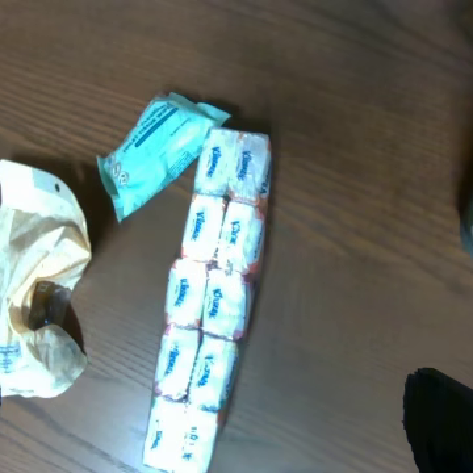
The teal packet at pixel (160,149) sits 37.1 centimeters from the camera.
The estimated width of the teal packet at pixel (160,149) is 5.8 centimeters.
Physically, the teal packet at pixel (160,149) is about 11.2 centimeters in length.
